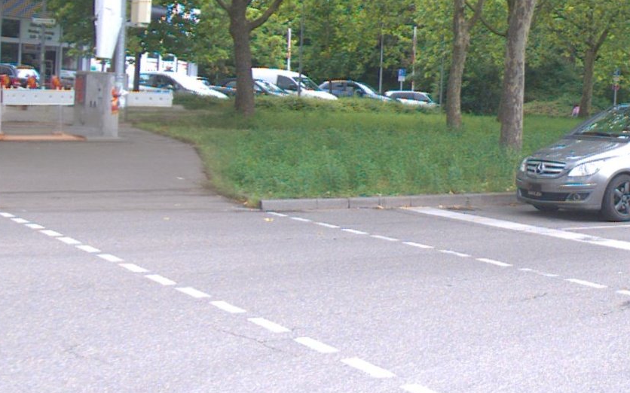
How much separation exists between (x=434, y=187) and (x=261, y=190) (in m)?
2.76

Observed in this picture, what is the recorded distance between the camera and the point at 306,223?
48.7 feet

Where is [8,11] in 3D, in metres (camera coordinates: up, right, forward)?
(8.00, -13.73, 56.89)

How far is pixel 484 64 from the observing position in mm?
59876

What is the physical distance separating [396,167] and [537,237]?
5.28 metres

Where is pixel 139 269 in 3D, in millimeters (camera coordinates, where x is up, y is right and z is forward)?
(-577, -1467, 10694)

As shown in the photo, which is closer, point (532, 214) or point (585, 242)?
point (585, 242)

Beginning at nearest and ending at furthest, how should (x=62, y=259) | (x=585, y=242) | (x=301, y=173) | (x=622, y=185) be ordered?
(x=62, y=259)
(x=585, y=242)
(x=622, y=185)
(x=301, y=173)

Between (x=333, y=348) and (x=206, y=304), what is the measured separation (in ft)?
6.18

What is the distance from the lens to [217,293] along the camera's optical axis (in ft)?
31.1

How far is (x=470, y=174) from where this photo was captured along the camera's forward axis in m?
19.0

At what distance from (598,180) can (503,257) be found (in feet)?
14.3

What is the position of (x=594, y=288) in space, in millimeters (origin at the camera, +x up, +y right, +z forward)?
(-744, 2319, 10020)

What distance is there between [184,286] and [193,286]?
0.23 feet

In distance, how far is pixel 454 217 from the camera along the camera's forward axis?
620 inches

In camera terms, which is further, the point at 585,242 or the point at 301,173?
the point at 301,173

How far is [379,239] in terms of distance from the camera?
13.3 meters

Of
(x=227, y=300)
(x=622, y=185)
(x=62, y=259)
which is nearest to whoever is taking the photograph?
(x=227, y=300)

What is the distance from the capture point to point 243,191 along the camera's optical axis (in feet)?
56.8

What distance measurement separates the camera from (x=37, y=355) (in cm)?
723

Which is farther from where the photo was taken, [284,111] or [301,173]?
[284,111]

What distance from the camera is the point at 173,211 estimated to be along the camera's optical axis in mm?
16092

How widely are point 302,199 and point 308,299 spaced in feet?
24.6
